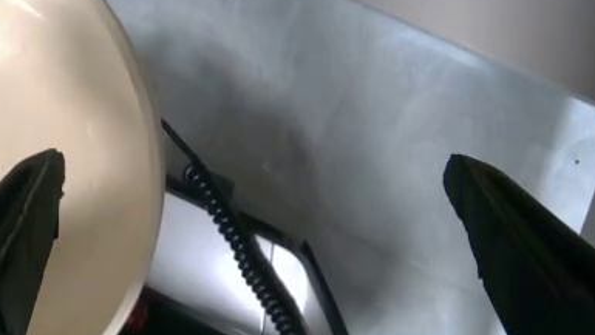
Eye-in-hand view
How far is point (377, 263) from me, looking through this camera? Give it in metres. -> approximately 0.684 metres
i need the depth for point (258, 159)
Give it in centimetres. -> approximately 67.2 centimetres
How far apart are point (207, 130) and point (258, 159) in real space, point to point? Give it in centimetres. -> approximately 7.8 centimetres
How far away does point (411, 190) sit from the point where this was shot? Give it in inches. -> approximately 26.5 inches
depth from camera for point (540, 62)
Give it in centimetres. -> approximately 54.0 centimetres
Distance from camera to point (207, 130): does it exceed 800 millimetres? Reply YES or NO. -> NO
